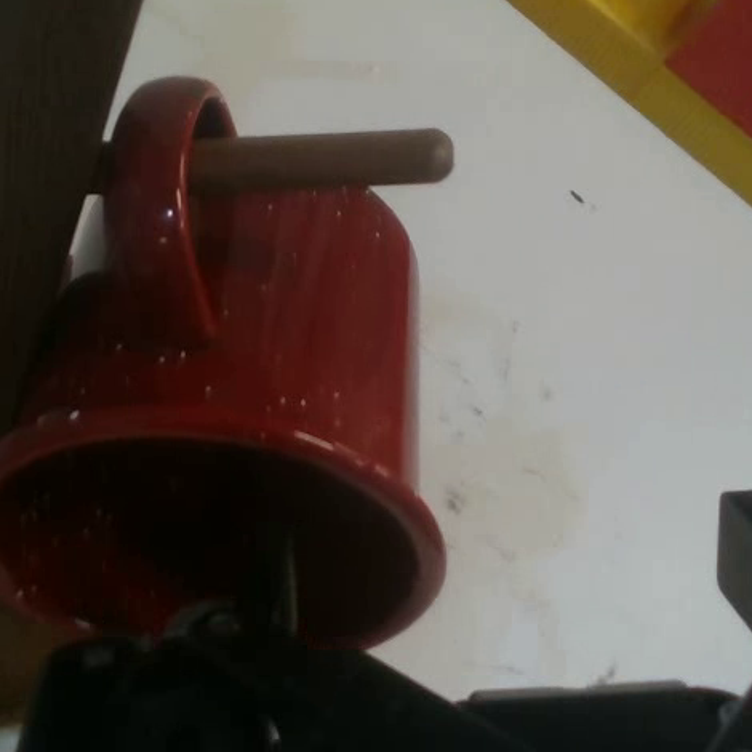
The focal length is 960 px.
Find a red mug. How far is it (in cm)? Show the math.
Pixel: (224, 383)
Edge pixels: (53, 321), (413, 474)
Apparent span = √((413 - 53)² + (474 - 321)²) = 391 px
Real span ≈ 7.8 cm
Distance = focal length × real span / apparent span = 960 × 7.8 / 391 = 19.2 cm
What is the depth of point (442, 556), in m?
0.19
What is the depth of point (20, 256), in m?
0.18
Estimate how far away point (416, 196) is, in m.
0.42
